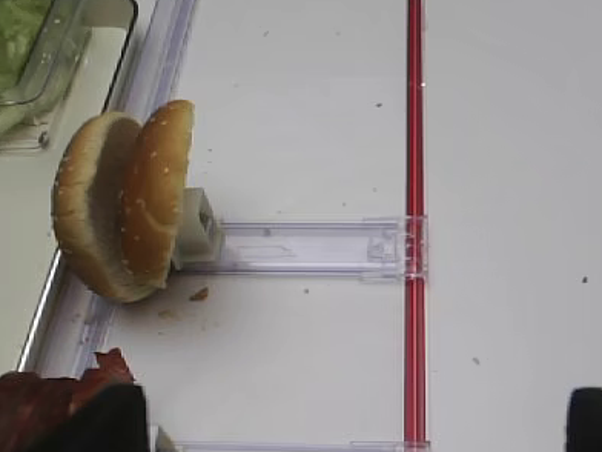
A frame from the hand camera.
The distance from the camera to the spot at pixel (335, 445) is 34 centimeters.
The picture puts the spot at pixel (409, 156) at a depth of 44 centimeters.
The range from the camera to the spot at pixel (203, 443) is 35 centimeters.
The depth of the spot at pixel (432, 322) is 38 centimeters.
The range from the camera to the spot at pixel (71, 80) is 51 centimeters.
